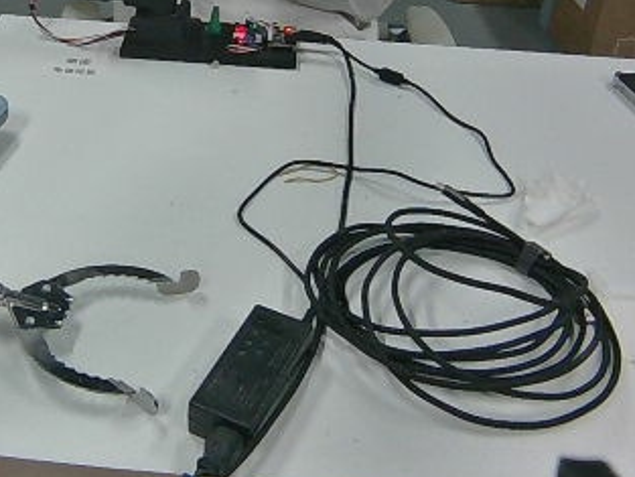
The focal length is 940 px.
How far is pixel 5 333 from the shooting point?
2.206 ft

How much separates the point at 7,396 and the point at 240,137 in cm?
37.6

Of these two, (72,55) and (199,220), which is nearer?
(199,220)

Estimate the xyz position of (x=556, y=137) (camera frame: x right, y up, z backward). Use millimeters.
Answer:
(235, 102, -971)

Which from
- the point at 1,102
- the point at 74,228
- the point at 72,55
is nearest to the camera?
the point at 74,228

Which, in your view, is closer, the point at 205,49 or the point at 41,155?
the point at 41,155

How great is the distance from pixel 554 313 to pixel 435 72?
393mm

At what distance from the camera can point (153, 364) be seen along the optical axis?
0.669 meters

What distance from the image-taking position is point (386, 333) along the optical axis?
710 mm

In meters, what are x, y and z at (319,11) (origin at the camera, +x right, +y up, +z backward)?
(0.004, 0.316, -1.305)

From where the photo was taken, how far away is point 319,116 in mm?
956

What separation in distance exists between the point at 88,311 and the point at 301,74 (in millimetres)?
425

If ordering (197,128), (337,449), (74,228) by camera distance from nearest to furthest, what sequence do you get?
1. (337,449)
2. (74,228)
3. (197,128)

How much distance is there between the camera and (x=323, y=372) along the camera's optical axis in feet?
2.244

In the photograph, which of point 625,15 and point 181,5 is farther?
point 625,15

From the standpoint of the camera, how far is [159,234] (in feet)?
2.568

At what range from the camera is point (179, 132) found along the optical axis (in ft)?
2.974

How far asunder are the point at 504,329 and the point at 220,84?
41.9 centimetres

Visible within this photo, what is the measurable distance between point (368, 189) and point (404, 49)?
0.289m

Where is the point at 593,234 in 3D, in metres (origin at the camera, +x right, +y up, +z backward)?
(0.233, 0.005, -0.847)

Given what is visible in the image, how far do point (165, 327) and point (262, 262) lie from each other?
109 mm

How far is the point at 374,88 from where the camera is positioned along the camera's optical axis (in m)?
1.014

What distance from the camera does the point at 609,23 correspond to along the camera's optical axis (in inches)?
100.49
